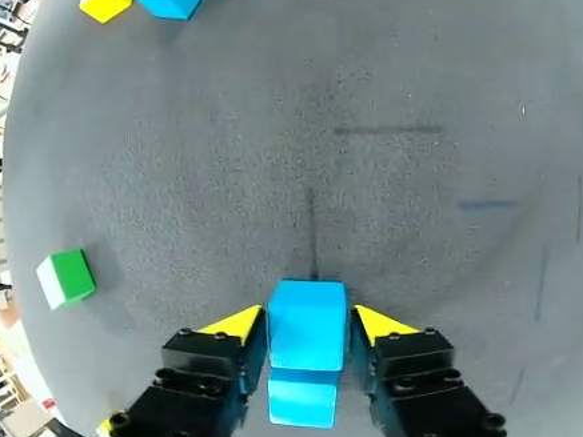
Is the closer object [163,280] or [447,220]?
[447,220]

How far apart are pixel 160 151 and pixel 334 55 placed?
0.10 m

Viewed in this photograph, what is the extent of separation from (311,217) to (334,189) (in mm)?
16

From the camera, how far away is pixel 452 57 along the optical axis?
0.11 m

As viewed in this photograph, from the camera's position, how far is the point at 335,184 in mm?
123

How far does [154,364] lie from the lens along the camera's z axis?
15.3 centimetres

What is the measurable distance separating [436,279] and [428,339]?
0.172ft

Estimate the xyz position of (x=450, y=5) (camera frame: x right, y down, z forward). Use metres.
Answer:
(0.083, -0.116, 0.102)

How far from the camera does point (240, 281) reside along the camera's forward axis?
0.443ft

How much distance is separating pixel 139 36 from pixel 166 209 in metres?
0.12

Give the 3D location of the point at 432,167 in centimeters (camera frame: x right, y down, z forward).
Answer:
(6.3, -2.3, 11.4)

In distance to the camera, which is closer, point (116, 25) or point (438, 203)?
point (438, 203)

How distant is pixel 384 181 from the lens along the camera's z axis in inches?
4.69

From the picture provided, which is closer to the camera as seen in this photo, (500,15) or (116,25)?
(500,15)

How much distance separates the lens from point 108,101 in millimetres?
142

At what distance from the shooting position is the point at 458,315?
11.8 cm

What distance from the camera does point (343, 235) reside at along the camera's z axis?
12.5 cm
